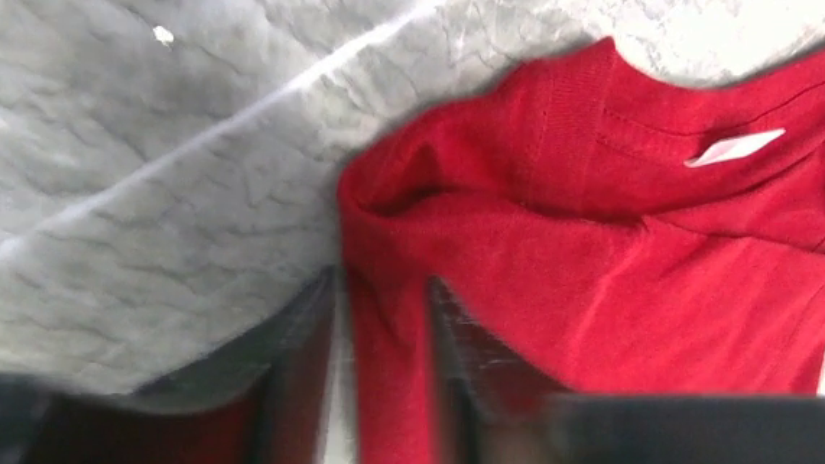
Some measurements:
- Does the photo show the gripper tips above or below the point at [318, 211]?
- Below.
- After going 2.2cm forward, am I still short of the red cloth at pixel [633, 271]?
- Yes.
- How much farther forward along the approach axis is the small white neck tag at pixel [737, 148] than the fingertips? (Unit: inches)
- ~2.8in.
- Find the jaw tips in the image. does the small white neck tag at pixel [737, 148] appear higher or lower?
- Higher.
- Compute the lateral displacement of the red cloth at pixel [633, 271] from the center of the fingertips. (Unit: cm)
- Right: 8.8cm.
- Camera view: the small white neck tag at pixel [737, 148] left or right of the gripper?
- Right.
